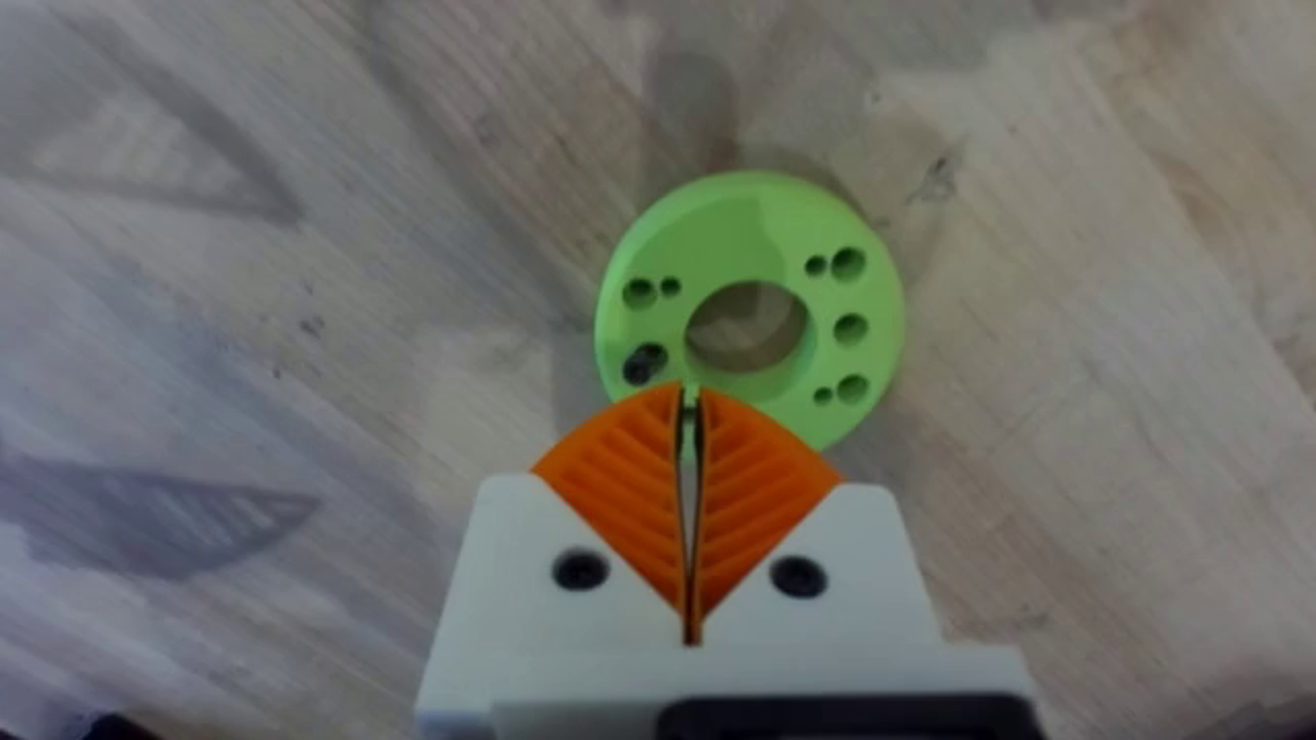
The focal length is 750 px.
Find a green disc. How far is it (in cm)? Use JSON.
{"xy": [747, 227], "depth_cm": 19.8}
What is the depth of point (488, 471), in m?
0.25
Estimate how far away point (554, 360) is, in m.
0.23
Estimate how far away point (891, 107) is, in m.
0.20
